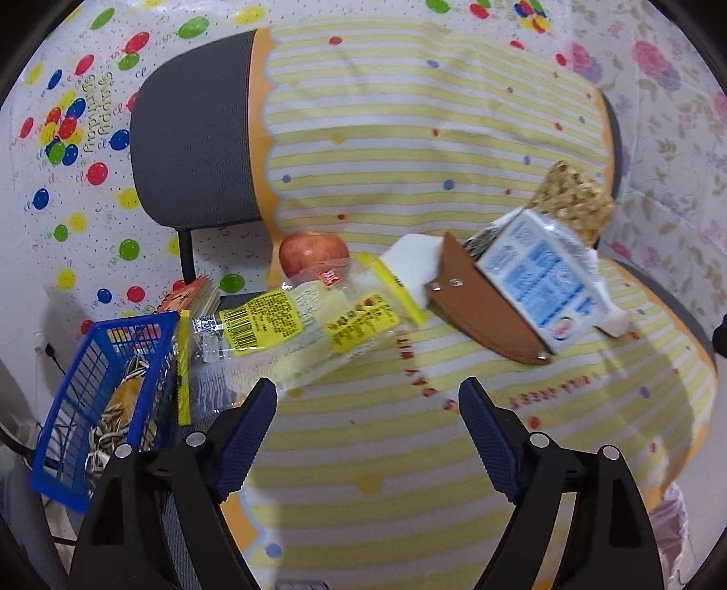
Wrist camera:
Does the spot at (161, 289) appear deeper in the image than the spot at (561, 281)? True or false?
True.
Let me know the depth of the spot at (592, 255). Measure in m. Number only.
0.162
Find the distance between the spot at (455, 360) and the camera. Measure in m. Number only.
0.207
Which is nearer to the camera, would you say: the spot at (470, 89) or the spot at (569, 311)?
spot at (569, 311)
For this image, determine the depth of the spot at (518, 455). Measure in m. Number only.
0.063
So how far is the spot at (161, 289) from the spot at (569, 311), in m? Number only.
0.626
